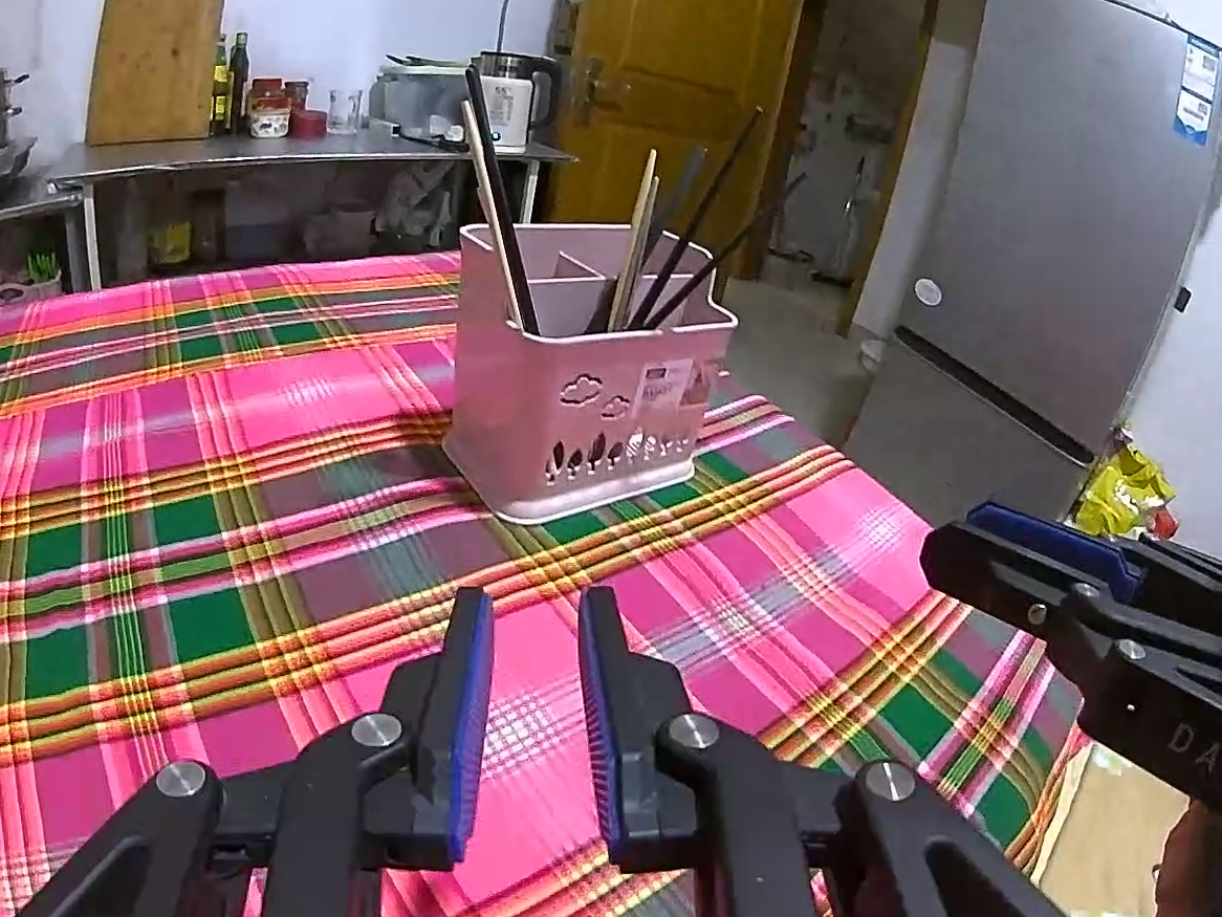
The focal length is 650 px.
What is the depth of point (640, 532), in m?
0.364
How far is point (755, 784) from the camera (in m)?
0.066
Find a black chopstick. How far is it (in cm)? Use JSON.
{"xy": [645, 309], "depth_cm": 34.7}
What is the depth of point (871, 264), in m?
2.808
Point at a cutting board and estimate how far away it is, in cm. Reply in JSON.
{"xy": [156, 49], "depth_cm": 112.7}
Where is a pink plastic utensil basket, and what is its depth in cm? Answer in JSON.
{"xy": [563, 422], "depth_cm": 33.4}
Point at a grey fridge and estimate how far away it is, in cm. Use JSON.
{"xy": [1052, 262], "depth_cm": 81.5}
